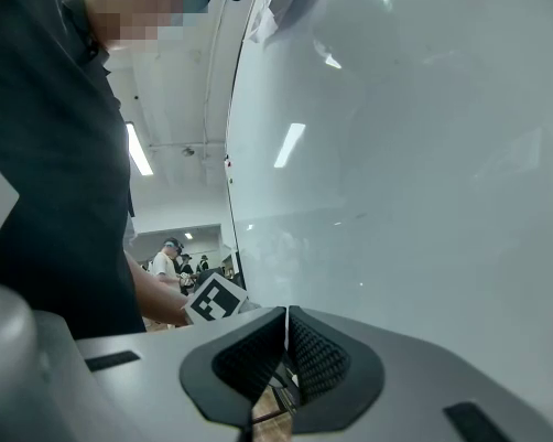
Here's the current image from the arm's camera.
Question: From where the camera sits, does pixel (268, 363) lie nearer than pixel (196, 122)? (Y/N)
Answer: Y

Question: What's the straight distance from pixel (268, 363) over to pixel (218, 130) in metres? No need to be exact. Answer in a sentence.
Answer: The Euclidean distance from pixel (268, 363) to pixel (218, 130) measures 2.8 metres.

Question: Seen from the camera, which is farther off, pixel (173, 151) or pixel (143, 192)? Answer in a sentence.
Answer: In terms of distance to the camera, between pixel (173, 151) and pixel (143, 192) the larger belongs to pixel (143, 192).

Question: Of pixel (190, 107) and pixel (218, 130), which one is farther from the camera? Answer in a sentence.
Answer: Between pixel (218, 130) and pixel (190, 107), the one lying at greater depth is pixel (218, 130).

